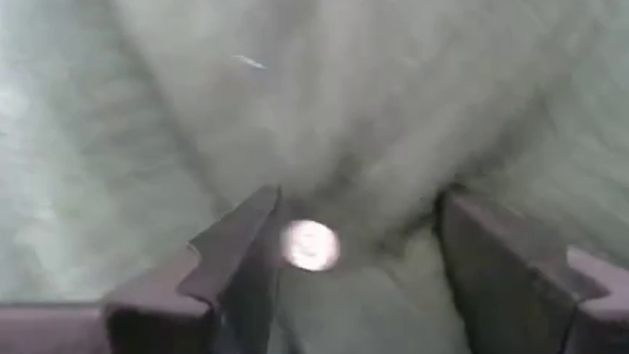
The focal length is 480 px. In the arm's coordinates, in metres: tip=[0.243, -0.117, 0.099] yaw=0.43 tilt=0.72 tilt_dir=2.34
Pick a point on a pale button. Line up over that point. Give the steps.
Pale button: at (313, 245)
Where the gripper would land: (361, 215)
Gap right in the image ≈ -0.011 m
Gap up in the image ≈ -0.007 m
Image right, in the arm's axes = (cos(yaw), sin(yaw)) = (cos(0.43), sin(0.43)) = (0.909, 0.417)
Image up, in the arm's axes = (-sin(yaw), cos(yaw)) = (-0.417, 0.909)
Move = gap right × image right + gap up × image up = -0.011 × (0.909, 0.417) + (-0.007) × (-0.417, 0.909) = (-0.007, -0.011) m
Target = tip + move = (0.243, -0.117) + (-0.007, -0.011) = (0.236, -0.128) m
Length of the move = √((-0.007)² + (-0.011)²) = 0.013 m
Lined up before moving (within 0.02 m)? 0.013 < 0.02, so yes
